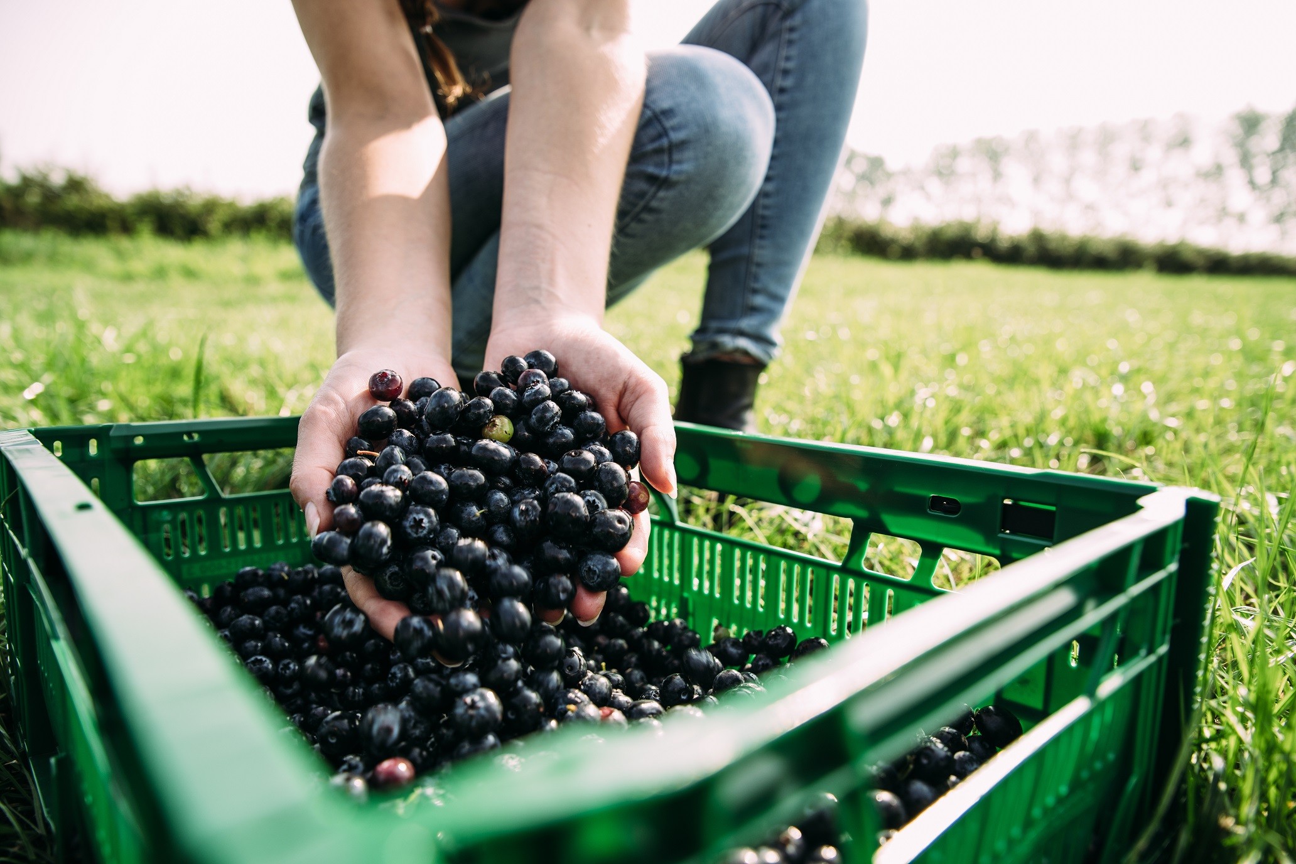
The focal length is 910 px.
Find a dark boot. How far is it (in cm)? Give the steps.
Pixel: (718, 393)
Edge pixels: (679, 390), (755, 395)
Span in pixels = sqrt((755 - 679)**2 + (395 - 390)**2) = 76 px
Actual span ~ 8.5 cm
Distance from the camera = focal length * actual span / span in pixels = 910 * 8.5 / 76 = 101.8 cm
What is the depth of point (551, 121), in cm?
82.6
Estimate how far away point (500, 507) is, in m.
0.607
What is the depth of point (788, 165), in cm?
106.4
